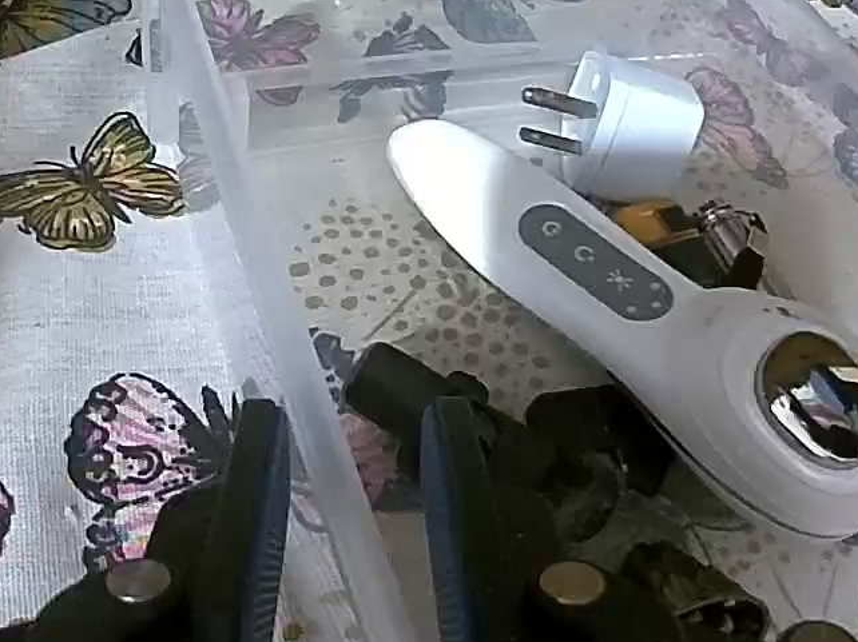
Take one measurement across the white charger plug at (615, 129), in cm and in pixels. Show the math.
Actual size ~ 4.7 cm
Edge pixels: (523, 97), (687, 155)
Size in the image = sqrt((687 - 523)**2 + (155 - 97)**2) = 174 px
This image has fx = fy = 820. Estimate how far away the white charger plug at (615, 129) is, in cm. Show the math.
Depth = focal length * actual size / size in the image = 820 * 4.7 / 174 = 22.1 cm
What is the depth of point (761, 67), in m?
0.209
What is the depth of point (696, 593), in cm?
14.2
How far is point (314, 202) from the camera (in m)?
0.215
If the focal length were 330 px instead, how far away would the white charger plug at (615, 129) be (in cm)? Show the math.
Depth = focal length * actual size / size in the image = 330 * 4.7 / 174 = 8.9 cm
